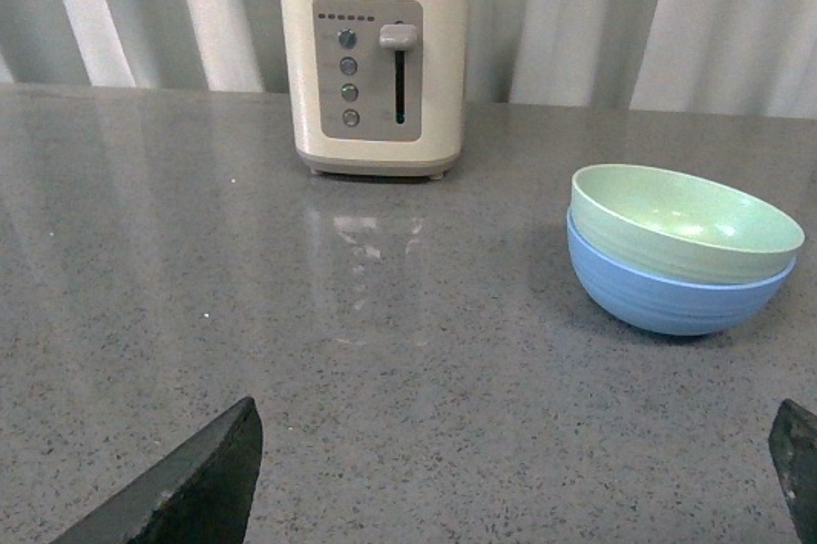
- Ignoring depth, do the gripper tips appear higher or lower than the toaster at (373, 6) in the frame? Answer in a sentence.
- The gripper tips are lower in the frame.
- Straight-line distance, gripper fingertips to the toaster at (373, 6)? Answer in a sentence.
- The distance from the fingertips to the toaster at (373, 6) is 0.442 m.
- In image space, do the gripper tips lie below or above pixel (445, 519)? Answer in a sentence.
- In the frame, the gripper tips are above pixel (445, 519).
